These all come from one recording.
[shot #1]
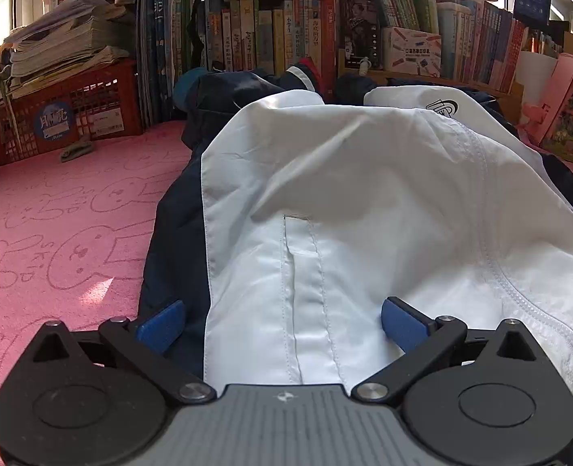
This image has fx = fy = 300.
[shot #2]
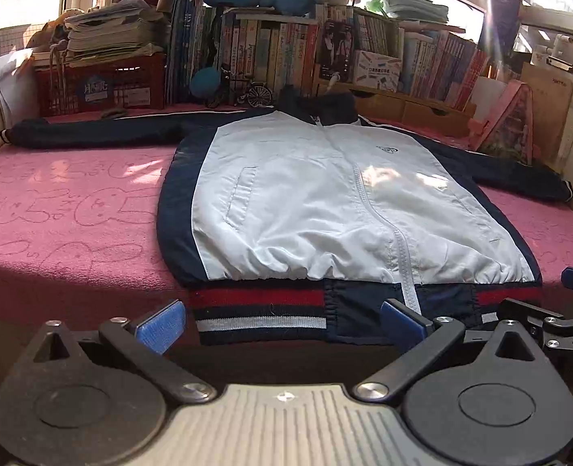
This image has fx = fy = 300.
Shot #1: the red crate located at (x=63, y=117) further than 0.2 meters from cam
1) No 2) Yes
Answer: 2
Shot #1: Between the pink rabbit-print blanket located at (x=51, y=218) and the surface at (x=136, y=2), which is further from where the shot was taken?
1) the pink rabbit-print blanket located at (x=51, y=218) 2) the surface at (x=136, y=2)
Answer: 2
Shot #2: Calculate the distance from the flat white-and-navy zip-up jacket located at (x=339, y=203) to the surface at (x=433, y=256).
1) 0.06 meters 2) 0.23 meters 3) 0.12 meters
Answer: 3
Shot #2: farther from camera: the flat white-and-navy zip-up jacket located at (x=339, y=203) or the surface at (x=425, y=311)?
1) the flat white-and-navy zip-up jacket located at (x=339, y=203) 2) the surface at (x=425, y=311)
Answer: 1
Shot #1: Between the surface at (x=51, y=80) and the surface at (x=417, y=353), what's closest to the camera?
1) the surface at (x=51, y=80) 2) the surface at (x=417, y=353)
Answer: 2
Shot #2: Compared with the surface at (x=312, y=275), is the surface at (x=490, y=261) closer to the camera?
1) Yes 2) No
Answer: 2
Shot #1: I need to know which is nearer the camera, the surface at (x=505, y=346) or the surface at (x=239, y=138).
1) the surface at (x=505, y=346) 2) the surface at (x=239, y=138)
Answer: 1
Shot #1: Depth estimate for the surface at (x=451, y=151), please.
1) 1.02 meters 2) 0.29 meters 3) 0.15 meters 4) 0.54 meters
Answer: 3
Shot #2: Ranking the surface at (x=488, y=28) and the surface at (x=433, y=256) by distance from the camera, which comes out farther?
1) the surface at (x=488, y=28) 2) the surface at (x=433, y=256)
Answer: 1
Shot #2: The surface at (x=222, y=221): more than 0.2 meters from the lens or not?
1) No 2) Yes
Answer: 2
